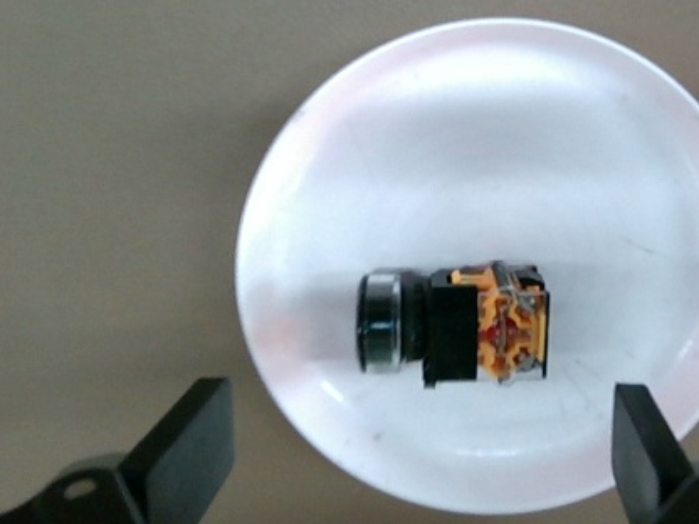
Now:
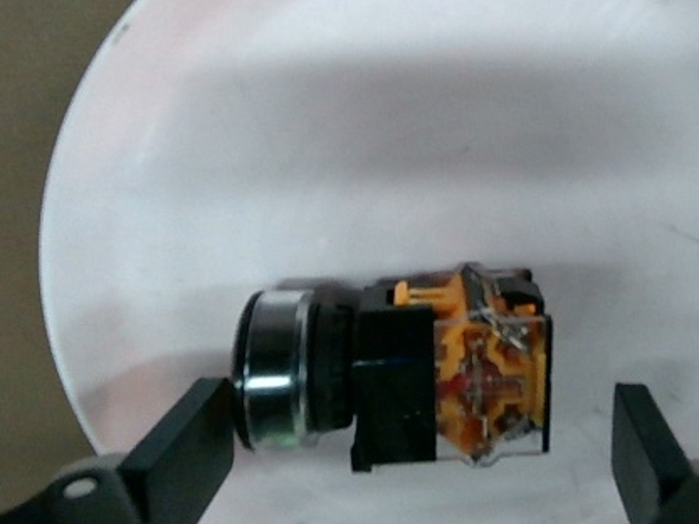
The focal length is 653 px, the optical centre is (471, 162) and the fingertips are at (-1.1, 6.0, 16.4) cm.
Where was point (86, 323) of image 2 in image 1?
[257, 292]
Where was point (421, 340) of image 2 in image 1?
[469, 306]
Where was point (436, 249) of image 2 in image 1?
[475, 250]
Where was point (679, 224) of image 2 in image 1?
[633, 238]
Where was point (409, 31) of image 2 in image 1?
[464, 112]
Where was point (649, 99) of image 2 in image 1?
[613, 159]
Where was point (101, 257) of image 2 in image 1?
[266, 252]
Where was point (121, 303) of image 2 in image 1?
[274, 280]
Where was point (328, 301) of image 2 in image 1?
[410, 280]
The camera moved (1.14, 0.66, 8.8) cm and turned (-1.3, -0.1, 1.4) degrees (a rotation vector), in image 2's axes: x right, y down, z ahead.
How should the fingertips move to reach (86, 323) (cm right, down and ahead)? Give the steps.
In image 1: (257, 292)
Lens distortion: small
Without the rotation = (257, 292) rotated by (1.3, 0.1, -1.4) degrees = (262, 282)
Shift in x = 262 - 86 = 176 px
Pixels from centre = 262 - 471 = -209 px
Depth = (focal length * move right - pixels from centre * move ahead) / shift = (653 * 1.14 - (-209) * 8.8) / 176 = (744.42 - (-1839.2)) / 176 = 2583.62 / 176 = 14.7 cm
Right of the camera: about -8.8 cm
Down from the camera: about 3.7 cm
From the fingertips = (right, down, depth) - fingertips = (-8.8, 3.7, 14.7) - (-1.1, 6.0, 16.4) = (-7.7, -2.3, -1.7) cm
If I closed now, would that point be between the fingertips? no
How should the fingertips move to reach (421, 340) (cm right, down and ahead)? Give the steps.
In image 1: (469, 306)
Lens distortion: small
Without the rotation = (469, 306) rotated by (1.3, 0.1, -1.4) degrees = (473, 291)
Shift in x = 473 - 421 = 52 px
Pixels from centre = 473 - 471 = 2 px
Depth = (focal length * move right - pixels from centre * move ahead) / shift = (653 * 1.14 - 2 * 8.8) / 52 = (744.42 - 17.6) / 52 = 726.82 / 52 = 14.0 cm
Right of the camera = (x - centre x) * depth / focal length = (421 - 471) * 14.0 / 653 = -1.1 cm
Down from the camera = (y - centre y) * depth / focal length = (340 - 162) * 14.0 / 653 = 3.8 cm
From the fingertips = (right, down, depth) - fingertips = (-1.1, 3.8, 14.0) - (-1.1, 6.0, 16.4) = (0.0, -2.2, -2.4) cm
If I closed now, would that point be between the fingertips? no
